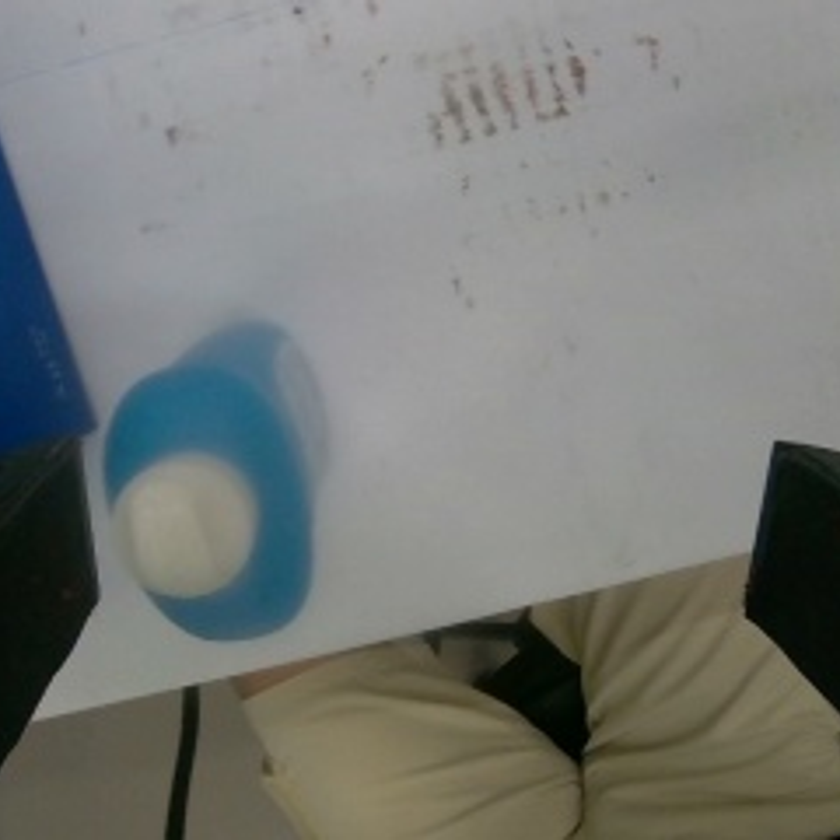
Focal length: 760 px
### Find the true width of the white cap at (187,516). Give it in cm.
roughly 3.1 cm

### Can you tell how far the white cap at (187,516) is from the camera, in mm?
Somewhere near 167 mm.

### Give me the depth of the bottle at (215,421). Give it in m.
Close to 0.192 m.

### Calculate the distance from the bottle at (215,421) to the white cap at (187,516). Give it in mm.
approx 33 mm

